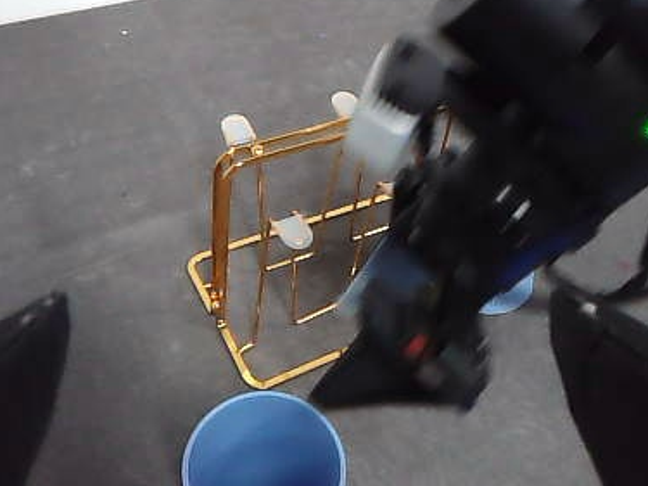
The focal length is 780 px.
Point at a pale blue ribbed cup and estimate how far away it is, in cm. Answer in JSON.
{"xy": [261, 473], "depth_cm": 47.1}
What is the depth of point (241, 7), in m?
0.894
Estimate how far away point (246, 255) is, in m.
0.639
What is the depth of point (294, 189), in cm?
69.7
